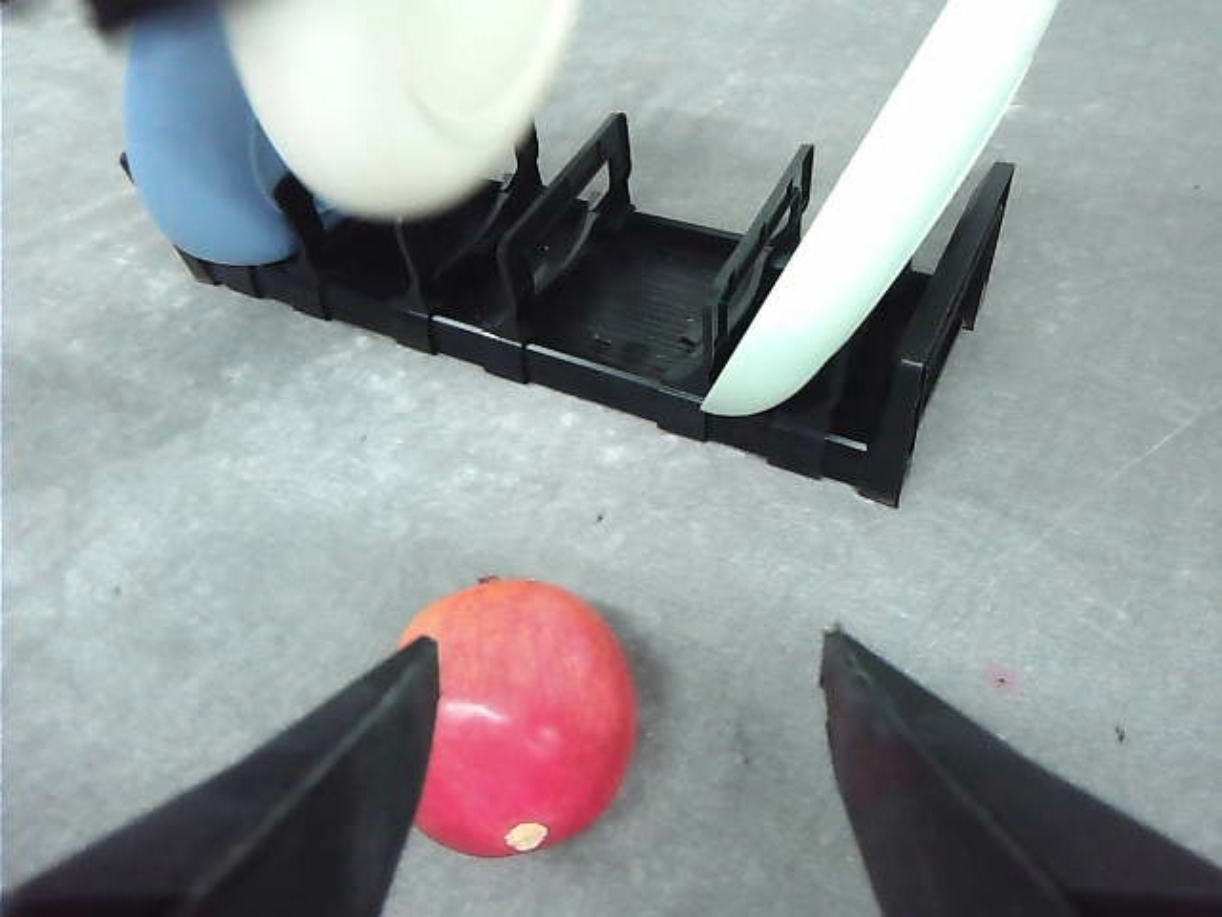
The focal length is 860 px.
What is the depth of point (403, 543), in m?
0.358
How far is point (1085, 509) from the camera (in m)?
0.327
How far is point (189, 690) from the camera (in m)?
0.329
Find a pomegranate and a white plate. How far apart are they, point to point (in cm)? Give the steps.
Pomegranate: at (537, 709), depth: about 23.9 cm
White plate: at (392, 86), depth: about 27.1 cm
Difference across the image: about 19.2 cm
Depth difference = 27.1 - 23.9 = 3.2 cm
Total distance = sqrt(difference across the image^2 + depth difference^2) = sqrt(19.2^2 + 3.2^2) = 19.5 cm
